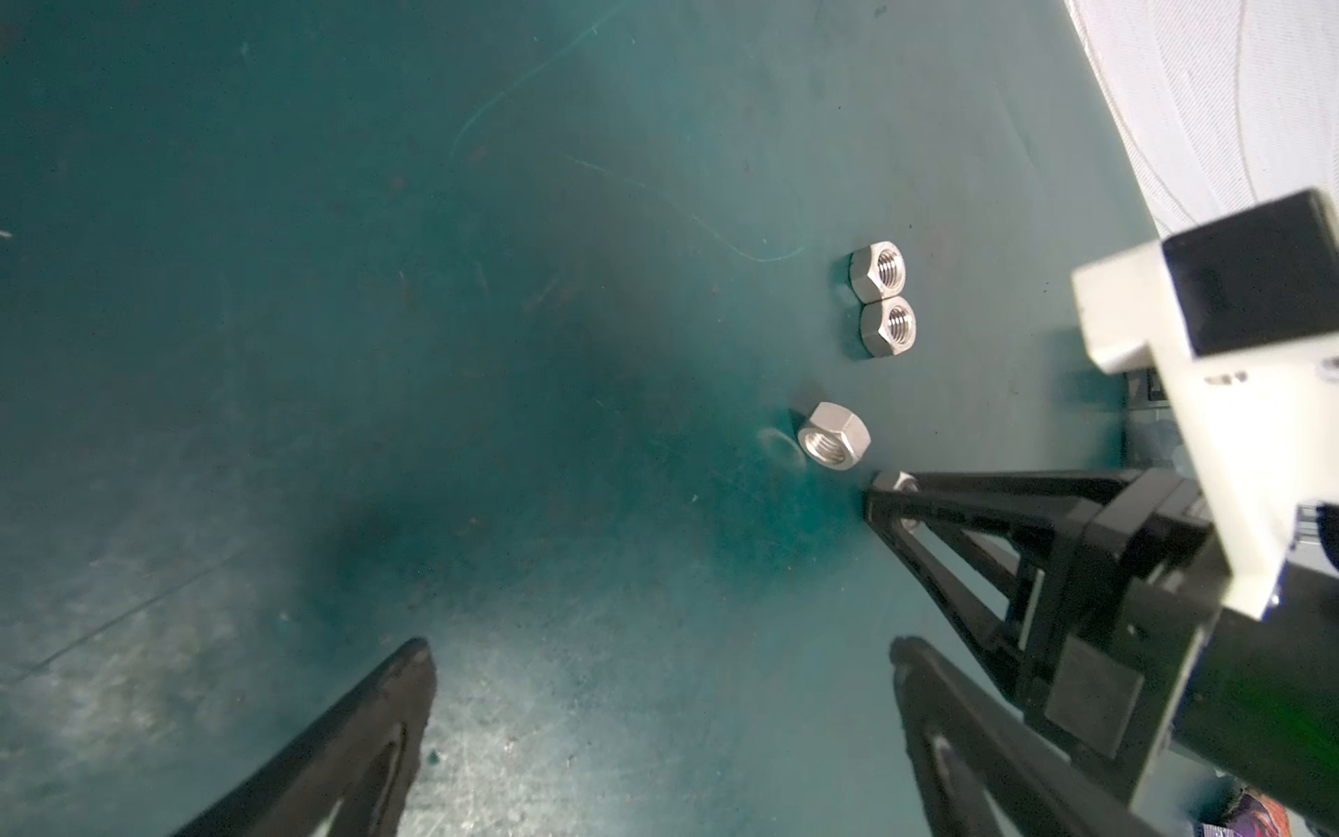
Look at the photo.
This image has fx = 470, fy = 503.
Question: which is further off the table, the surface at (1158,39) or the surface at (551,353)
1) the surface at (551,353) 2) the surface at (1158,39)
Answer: 2)

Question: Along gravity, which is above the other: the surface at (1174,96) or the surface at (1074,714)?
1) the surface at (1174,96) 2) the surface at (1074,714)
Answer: 2)

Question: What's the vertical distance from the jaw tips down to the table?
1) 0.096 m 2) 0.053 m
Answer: 2)

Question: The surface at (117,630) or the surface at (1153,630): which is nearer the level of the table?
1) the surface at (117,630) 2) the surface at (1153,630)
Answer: 1)

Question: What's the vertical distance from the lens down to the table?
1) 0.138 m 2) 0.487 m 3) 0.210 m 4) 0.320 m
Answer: 1)

